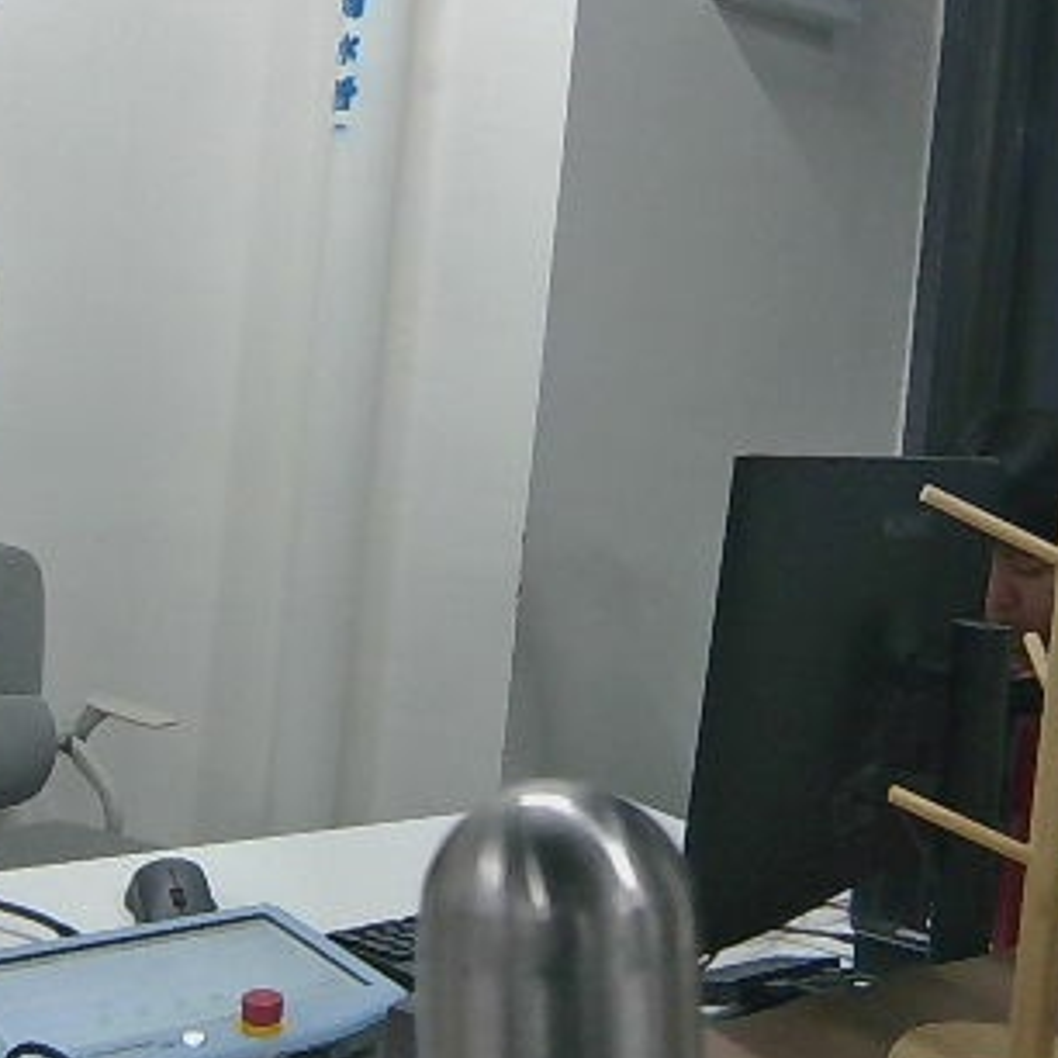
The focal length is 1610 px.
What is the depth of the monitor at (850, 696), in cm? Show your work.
Physical size ~ 31.3 cm
Endpoints: (840, 890), (864, 459)
Size in the image = sqrt((864 - 840)**2 + (890 - 459)**2) = 432 px
Depth = focal length * physical size / size in the image = 1610 * 31.3 / 432 = 116.7 cm
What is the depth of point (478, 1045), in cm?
13.9
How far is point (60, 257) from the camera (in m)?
2.74
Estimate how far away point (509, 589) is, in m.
2.52
